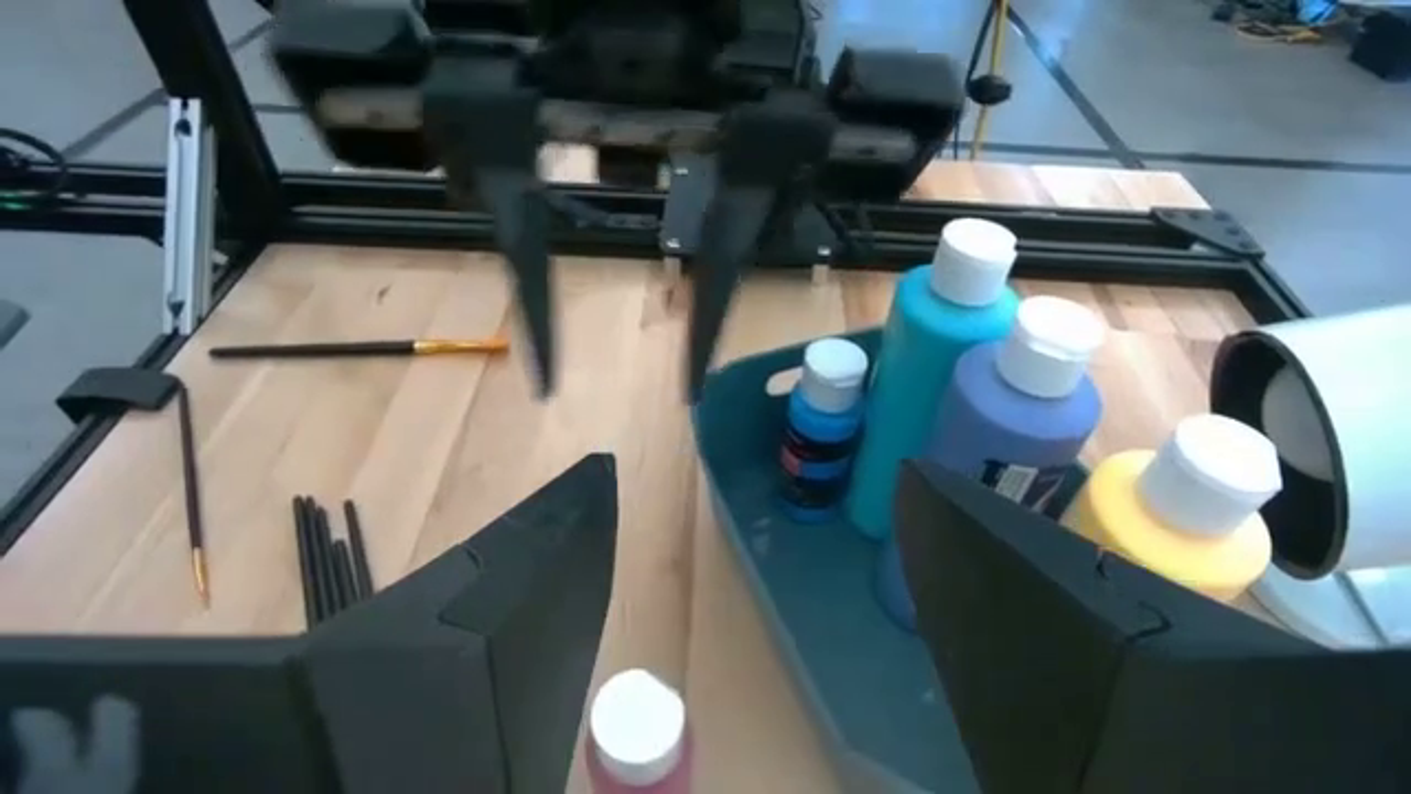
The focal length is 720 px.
Prompt: When swapping the small blue bottle at <825, 398> and the yellow bottle at <1169, 503>, which object travels toward the left of the frame: the small blue bottle at <825, 398> or the yellow bottle at <1169, 503>?
Response: the yellow bottle

Prompt: Counting sideways only, which of the yellow bottle at <1169, 503> or the teal bottle at <953, 301> sits farther from the right side of the frame?
Response: the teal bottle

Prompt: If a depth cutoff kept only the closer of the yellow bottle at <1169, 503> and the small blue bottle at <825, 398>, would the yellow bottle at <1169, 503> be cut out?
Response: no

Prompt: Which side edge of the frame is the periwinkle bottle at <1021, 404> closest to: right or left?
Response: right

